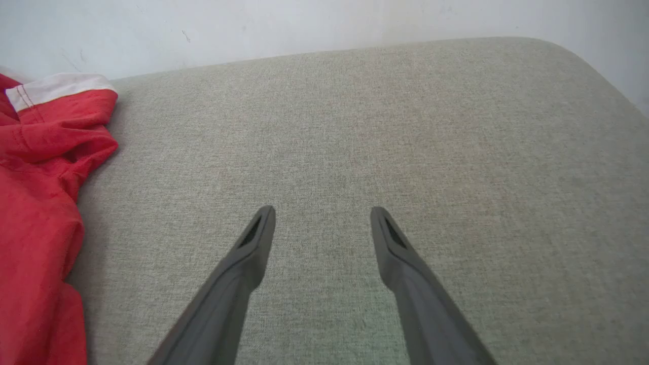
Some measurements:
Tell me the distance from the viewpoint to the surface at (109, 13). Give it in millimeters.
Estimated at 402 millimeters.
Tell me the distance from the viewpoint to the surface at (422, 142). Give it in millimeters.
Estimated at 201 millimeters.
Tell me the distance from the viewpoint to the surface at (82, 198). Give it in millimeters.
Estimated at 198 millimeters.
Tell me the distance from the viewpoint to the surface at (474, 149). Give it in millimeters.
Estimated at 193 millimeters.
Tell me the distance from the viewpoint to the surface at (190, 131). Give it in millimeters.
Estimated at 236 millimeters.
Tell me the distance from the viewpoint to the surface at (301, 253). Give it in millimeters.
Estimated at 155 millimeters.
